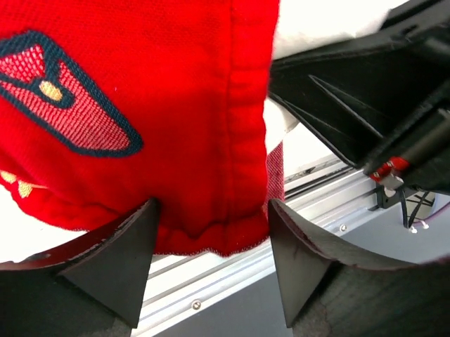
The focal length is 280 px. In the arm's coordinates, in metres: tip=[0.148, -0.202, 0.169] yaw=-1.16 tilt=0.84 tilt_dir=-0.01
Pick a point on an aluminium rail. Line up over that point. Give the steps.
Aluminium rail: pixel (211, 284)
Where the gripper would land: (214, 203)
Error right in the picture ~ 0.061 m
Error up in the picture ~ -0.150 m
Picture right, in the arm's axes = (cos(yaw), sin(yaw)) = (cos(-1.16), sin(-1.16)) = (0.399, -0.917)
Picture up, in the arm's axes = (-sin(yaw), cos(yaw)) = (0.917, 0.399)
Move = error right * picture right + error up * picture up = 0.061 * (0.399, -0.917) + (-0.150) * (0.917, 0.399) = (-0.113, -0.116) m
Goal = tip + move = (0.148, -0.202) + (-0.113, -0.116) = (0.035, -0.318) m
Distance to move = sqrt((-0.113)**2 + (-0.116)**2) = 0.162 m
Lined up already (within 0.02 m)? 0.162 >= 0.02, so no
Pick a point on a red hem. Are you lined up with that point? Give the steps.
Red hem: pixel (210, 239)
Where the gripper would land: (214, 203)
Error right in the picture ~ 0.000 m
Error up in the picture ~ -0.023 m
Picture right, in the arm's axes = (cos(yaw), sin(yaw)) = (cos(-1.16), sin(-1.16)) = (0.399, -0.917)
Picture up, in the arm's axes = (-sin(yaw), cos(yaw)) = (0.917, 0.399)
Move = error right * picture right + error up * picture up = 0.000 * (0.399, -0.917) + (-0.023) * (0.917, 0.399) = (-0.021, -0.009) m
Goal = tip + move = (0.148, -0.202) + (-0.021, -0.009) = (0.127, -0.211) m
Distance to move = sqrt((-0.021)**2 + (-0.009)**2) = 0.023 m
Lined up (within 0.02 m)? 0.023 >= 0.02, so no
